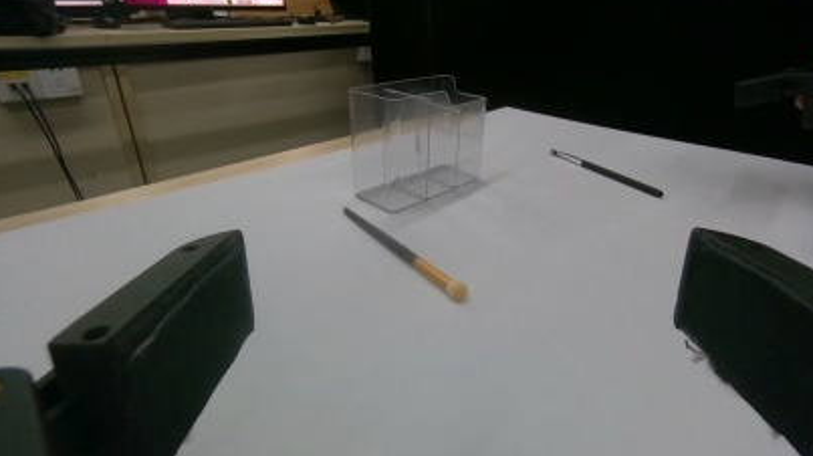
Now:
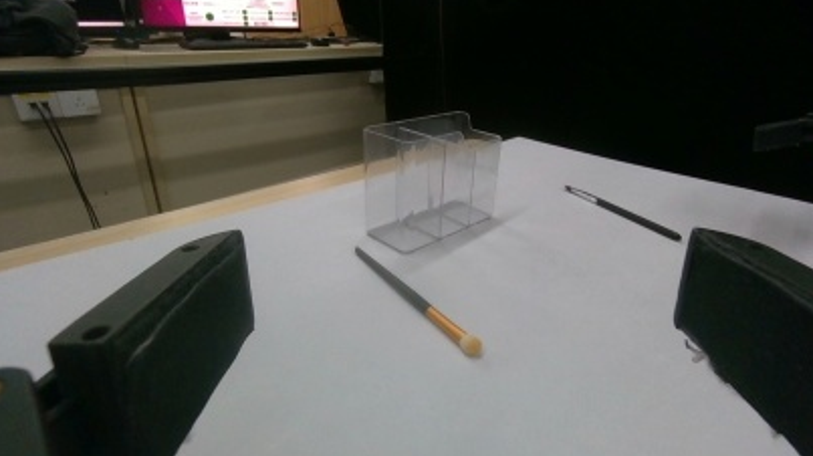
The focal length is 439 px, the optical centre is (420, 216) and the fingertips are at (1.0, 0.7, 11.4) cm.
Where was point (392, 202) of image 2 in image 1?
[379, 167]
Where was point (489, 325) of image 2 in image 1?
[475, 274]
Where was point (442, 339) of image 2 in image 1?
[429, 286]
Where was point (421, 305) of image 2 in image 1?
[409, 257]
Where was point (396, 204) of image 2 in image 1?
[383, 169]
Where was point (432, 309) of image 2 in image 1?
[419, 260]
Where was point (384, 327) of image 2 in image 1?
[372, 278]
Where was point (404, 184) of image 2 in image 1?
[391, 149]
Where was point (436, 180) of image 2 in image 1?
[422, 145]
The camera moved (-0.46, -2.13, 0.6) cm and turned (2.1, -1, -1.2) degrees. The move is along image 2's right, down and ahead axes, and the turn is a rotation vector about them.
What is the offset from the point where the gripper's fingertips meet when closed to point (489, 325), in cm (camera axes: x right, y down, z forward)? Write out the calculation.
In image 1: (475, 274)
Lens distortion: small
With the camera's turn undone = (475, 274) rotated by (-2.1, 1, 1.2) degrees = (482, 292)
Disparity in y = 292 - 325 = -33 px
Pixels from centre = 292 - 216 = 76 px
Depth = (focal length · move down - pixels from centre · move ahead) / disparity = (439 · (-2.13) - 76 · 0.6) / (-33) = (-935.07 - 45.6) / (-33) = -980.67 / (-33) = 29.7 cm
Right of the camera = (x - centre x) · depth / focal length = (489 - 420) · 29.7 / 439 = 4.7 cm
Down from the camera = (y - centre y) · depth / focal length = (325 - 216) · 29.7 / 439 = 7.4 cm
Offset = (right, down, depth) - fingertips = (4.7, 7.4, 29.7) - (1.0, 0.7, 11.4) = (3.7, 6.7, 18.3) cm
Would the fingertips close on that exact spot? no
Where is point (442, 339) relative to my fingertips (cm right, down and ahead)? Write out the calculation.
In image 1: (429, 286)
Lens distortion: small
With the camera's turn undone = (429, 286) rotated by (-2.1, 1, 1.2) degrees = (435, 303)
Disparity in y = 303 - 339 = -36 px
Pixels from centre = 303 - 216 = 87 px
Depth = (focal length · move down - pixels from centre · move ahead) / disparity = (439 · (-2.13) - 87 · 0.6) / (-36) = (-935.07 - 52.2) / (-36) = -987.27 / (-36) = 27.4 cm
Right of the camera = (x - centre x) · depth / focal length = (442 - 420) · 27.4 / 439 = 1.4 cm
Down from the camera = (y - centre y) · depth / focal length = (339 - 216) · 27.4 / 439 = 7.7 cm
Offset = (right, down, depth) - fingertips = (1.4, 7.7, 27.4) - (1.0, 0.7, 11.4) = (0.4, 7.0, 16.0) cm
Would the fingertips close on that exact spot? no
